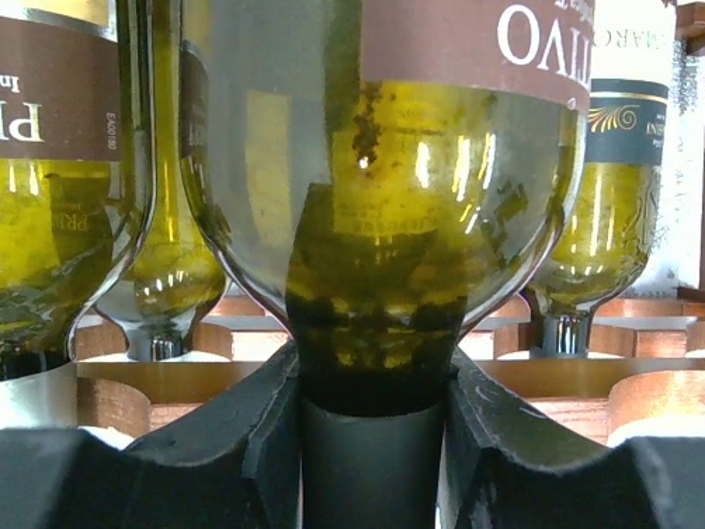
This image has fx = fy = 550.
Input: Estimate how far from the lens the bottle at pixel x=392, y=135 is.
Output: 8.1 centimeters
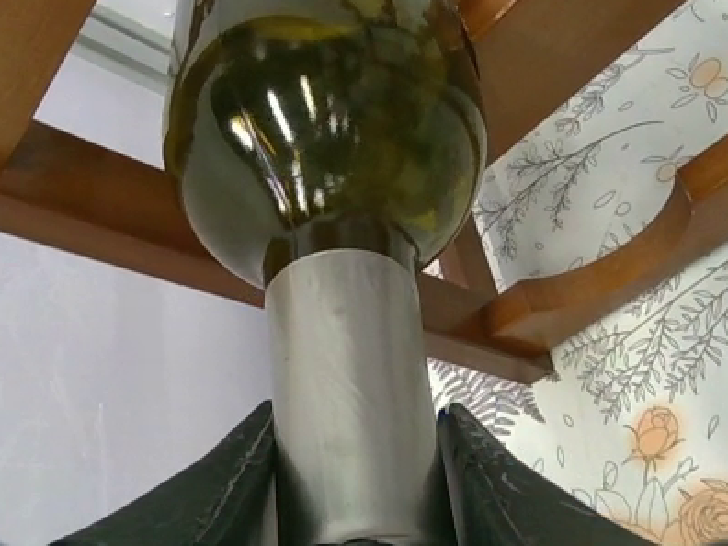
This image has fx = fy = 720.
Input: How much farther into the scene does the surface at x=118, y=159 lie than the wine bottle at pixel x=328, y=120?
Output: 6.9 centimeters
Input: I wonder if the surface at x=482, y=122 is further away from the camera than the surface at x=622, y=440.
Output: no
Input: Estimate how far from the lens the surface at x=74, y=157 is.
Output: 19.4 centimeters
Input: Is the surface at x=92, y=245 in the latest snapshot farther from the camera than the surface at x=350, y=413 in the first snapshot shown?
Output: yes
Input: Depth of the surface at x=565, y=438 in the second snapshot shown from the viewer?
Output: 29.6 centimeters
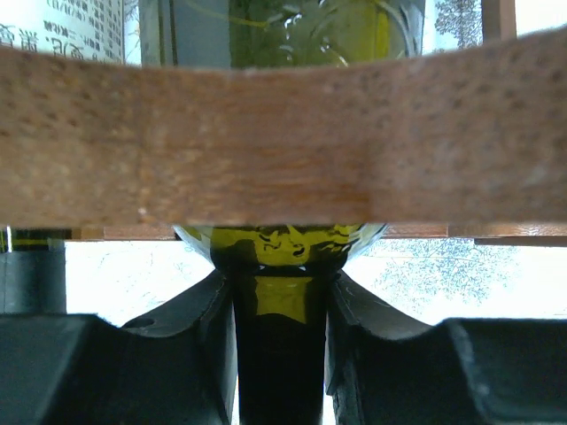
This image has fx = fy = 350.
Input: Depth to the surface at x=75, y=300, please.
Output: 27.0 centimeters
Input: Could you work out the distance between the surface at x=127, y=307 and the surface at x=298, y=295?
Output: 21.3 centimeters
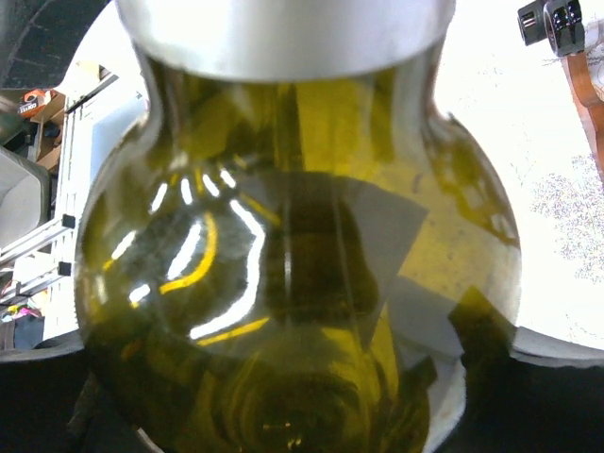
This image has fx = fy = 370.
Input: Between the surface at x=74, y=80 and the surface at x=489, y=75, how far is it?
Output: 92.2 centimeters
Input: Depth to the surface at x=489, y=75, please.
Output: 43.9 centimeters
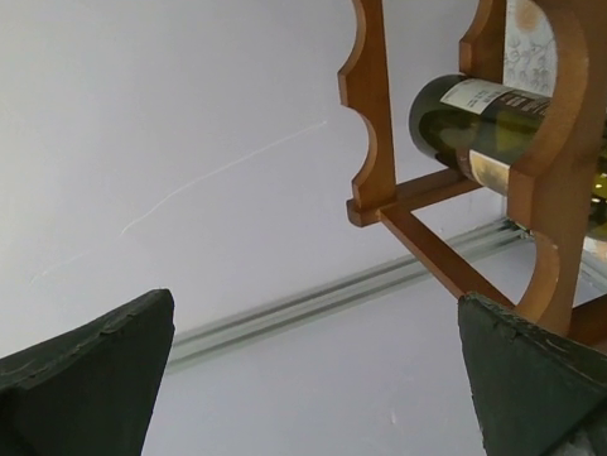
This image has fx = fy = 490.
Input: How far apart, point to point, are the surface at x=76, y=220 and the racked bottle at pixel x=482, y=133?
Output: 40.0 centimeters
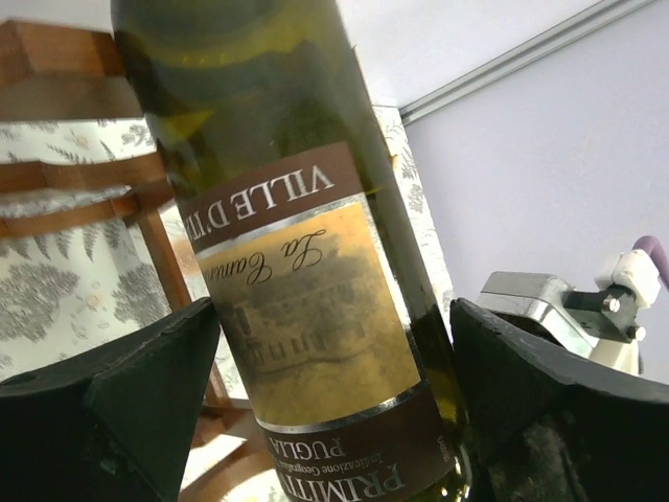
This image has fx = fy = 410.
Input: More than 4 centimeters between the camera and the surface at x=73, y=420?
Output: yes
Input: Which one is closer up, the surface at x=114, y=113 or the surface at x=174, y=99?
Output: the surface at x=174, y=99
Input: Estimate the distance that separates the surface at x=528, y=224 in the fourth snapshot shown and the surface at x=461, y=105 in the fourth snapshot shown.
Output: 16.6 centimeters
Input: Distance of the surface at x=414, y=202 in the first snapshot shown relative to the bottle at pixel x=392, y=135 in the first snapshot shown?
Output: 1.1 centimeters
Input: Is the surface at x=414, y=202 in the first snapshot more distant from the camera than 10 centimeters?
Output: no
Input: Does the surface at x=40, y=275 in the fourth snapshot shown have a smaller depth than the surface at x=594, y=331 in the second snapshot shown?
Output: no
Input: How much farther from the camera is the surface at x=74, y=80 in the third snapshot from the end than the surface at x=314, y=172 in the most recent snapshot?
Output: 77.8 centimeters
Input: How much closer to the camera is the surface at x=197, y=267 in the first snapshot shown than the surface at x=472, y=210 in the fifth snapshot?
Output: 45.0 centimeters
